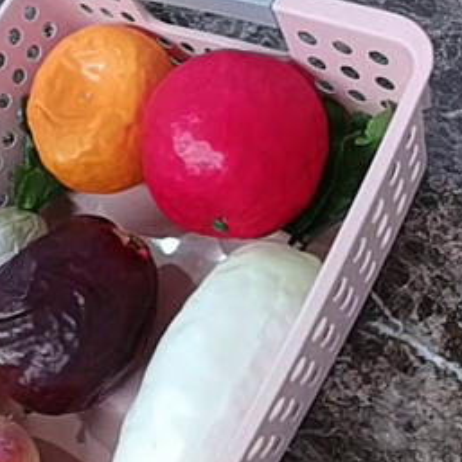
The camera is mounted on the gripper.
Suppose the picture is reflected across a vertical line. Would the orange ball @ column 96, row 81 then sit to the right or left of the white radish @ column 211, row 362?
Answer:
right
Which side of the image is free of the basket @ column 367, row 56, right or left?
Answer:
left
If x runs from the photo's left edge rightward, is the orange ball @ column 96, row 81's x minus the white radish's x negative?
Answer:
yes
